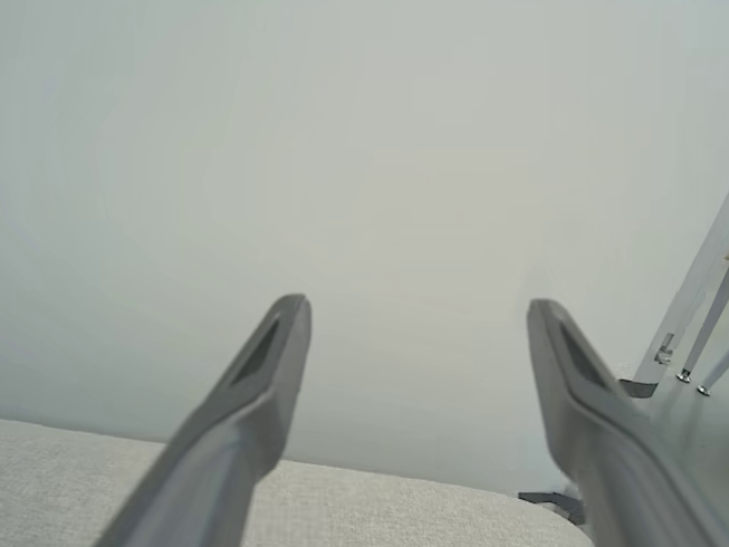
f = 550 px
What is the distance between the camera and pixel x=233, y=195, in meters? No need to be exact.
Depth: 0.50 meters.
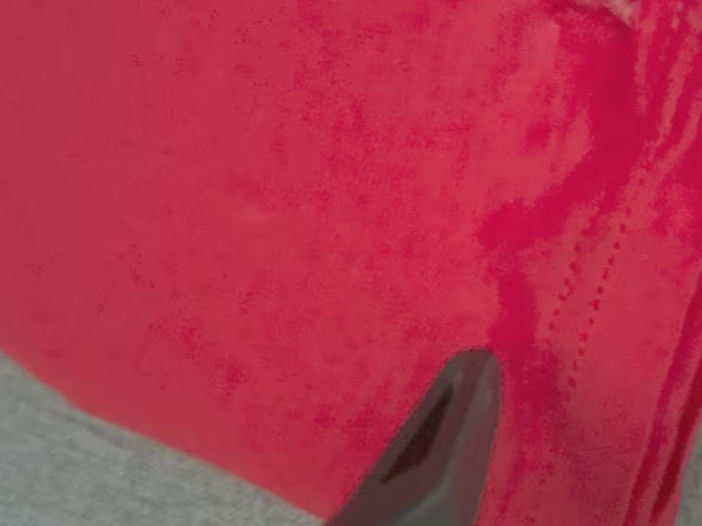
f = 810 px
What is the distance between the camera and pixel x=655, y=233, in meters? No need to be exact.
Depth: 0.11 meters.
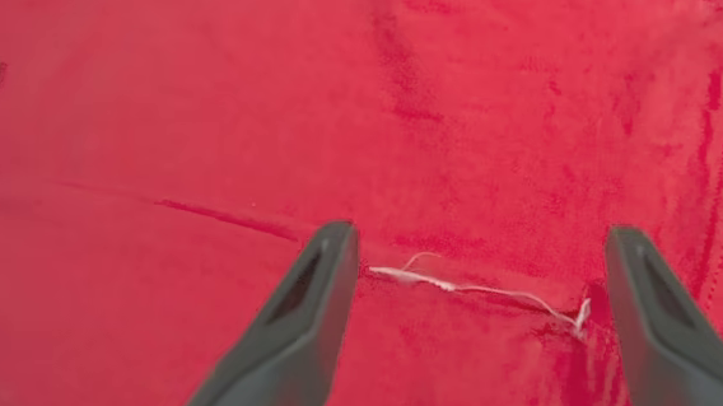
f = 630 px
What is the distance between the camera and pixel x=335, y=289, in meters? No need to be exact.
Depth: 0.09 meters.
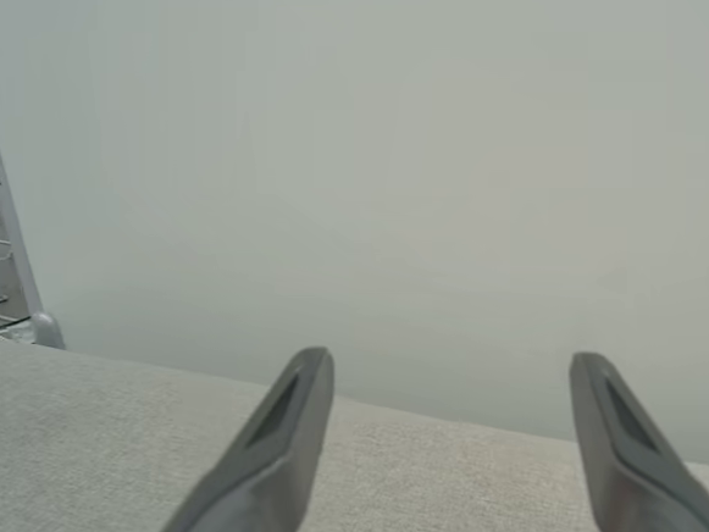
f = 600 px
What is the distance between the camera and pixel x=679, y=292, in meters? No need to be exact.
Depth: 0.52 meters.
